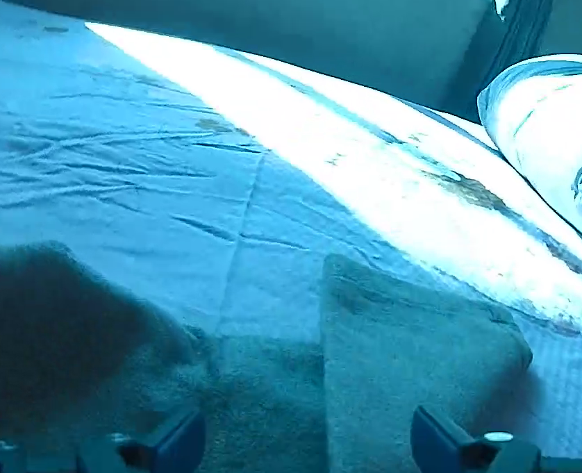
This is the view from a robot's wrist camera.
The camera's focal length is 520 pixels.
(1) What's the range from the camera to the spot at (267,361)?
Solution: 0.235 m
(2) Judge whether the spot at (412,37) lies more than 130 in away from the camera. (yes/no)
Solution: no
